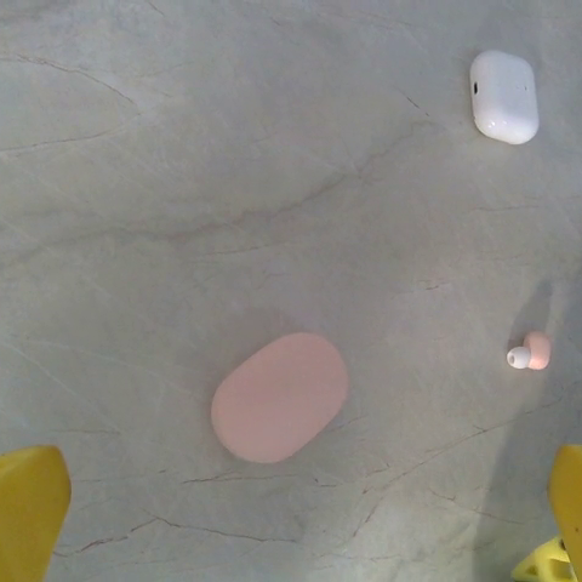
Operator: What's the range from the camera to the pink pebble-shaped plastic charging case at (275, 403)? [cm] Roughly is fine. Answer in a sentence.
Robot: In this image, the depth of the pink pebble-shaped plastic charging case at (275, 403) is roughly 19 cm.
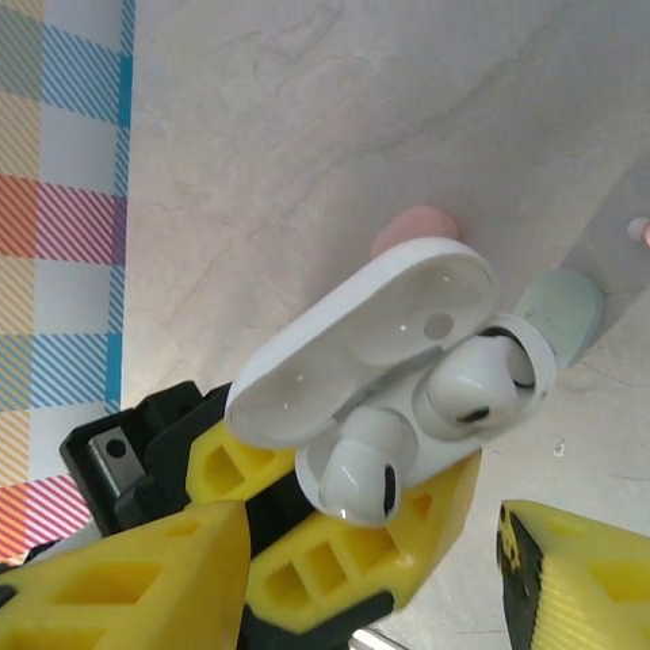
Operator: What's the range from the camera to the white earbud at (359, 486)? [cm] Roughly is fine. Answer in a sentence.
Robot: In this image, the depth of the white earbud at (359, 486) is roughly 10 cm.
